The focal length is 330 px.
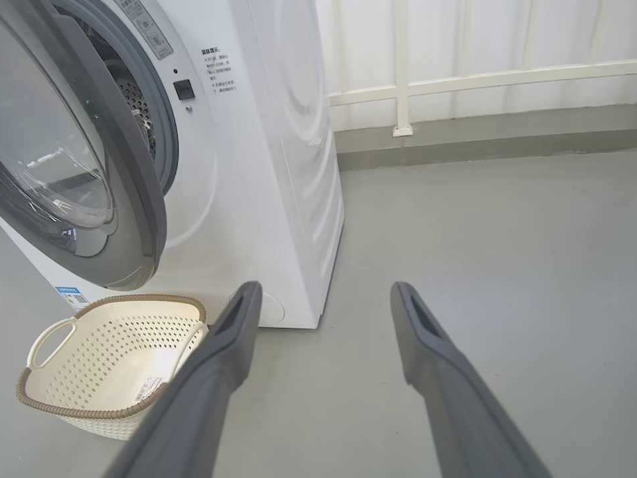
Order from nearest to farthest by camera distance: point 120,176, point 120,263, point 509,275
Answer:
point 120,176
point 120,263
point 509,275

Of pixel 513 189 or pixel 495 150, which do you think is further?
pixel 495 150

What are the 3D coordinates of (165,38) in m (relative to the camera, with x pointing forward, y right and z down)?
(0.358, -0.174, -0.229)

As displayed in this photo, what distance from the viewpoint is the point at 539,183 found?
2.880 ft

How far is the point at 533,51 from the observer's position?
3.120 ft

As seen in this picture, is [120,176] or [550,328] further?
[550,328]

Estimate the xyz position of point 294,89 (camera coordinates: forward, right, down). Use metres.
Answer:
(0.485, -0.036, -0.227)

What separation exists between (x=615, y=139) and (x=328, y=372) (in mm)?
1069

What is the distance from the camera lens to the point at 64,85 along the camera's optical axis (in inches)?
10.10

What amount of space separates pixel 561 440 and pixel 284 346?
428 mm

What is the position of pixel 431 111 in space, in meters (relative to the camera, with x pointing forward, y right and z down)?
(1.135, 0.404, -0.452)

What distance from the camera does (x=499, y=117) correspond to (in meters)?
1.111

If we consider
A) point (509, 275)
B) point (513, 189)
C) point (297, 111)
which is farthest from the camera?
point (513, 189)

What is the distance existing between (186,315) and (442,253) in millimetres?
550

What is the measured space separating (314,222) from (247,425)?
350 mm

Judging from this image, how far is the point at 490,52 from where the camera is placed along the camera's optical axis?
3.188 ft

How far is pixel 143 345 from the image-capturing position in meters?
0.656

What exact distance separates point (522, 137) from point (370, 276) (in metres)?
0.690

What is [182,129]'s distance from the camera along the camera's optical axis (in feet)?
1.392

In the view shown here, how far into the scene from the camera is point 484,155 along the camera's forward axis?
3.347 feet

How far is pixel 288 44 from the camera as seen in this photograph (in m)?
0.463

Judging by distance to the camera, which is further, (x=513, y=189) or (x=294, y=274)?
(x=513, y=189)

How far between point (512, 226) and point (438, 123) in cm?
55.7
